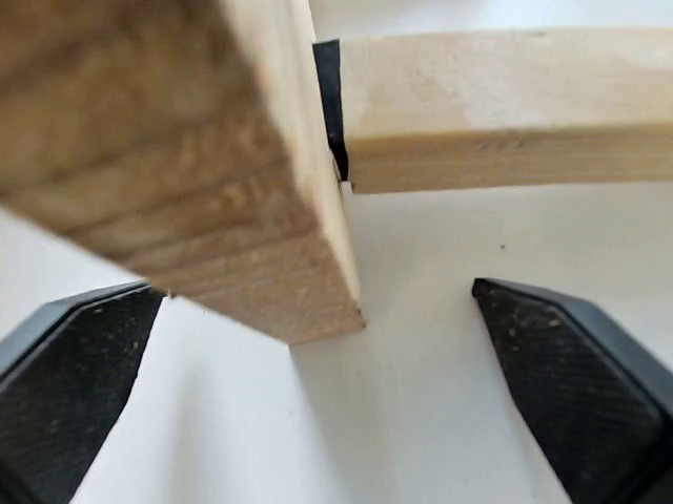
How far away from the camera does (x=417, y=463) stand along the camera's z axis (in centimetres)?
8.5

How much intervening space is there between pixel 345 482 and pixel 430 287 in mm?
61

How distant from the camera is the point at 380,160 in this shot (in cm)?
7.6

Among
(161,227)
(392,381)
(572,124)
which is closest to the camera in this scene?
(161,227)

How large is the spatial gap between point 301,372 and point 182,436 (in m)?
0.040

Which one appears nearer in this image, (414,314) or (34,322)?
(34,322)

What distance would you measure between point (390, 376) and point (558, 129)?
2.94 inches

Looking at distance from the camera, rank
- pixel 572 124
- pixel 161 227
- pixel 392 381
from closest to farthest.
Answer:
pixel 161 227 → pixel 572 124 → pixel 392 381

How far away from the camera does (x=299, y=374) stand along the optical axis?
98mm

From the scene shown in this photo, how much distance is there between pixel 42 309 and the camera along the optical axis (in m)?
0.065

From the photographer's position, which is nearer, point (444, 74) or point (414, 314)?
point (444, 74)

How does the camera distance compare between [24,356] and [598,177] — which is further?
[598,177]

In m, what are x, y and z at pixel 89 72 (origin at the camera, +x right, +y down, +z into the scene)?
(-0.018, -0.014, 0.023)

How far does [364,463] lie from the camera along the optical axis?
0.087 metres

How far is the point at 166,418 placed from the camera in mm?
98

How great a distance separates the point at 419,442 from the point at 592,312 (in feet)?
0.176

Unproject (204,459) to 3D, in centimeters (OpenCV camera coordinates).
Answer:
(-3.7, 5.5, 9.3)

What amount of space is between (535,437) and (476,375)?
22 millimetres

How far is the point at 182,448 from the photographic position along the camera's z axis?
0.310 feet

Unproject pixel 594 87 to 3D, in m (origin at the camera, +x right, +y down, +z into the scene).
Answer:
(0.060, -0.042, 0.072)

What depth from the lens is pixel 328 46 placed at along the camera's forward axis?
0.072m

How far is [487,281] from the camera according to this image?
0.082 m
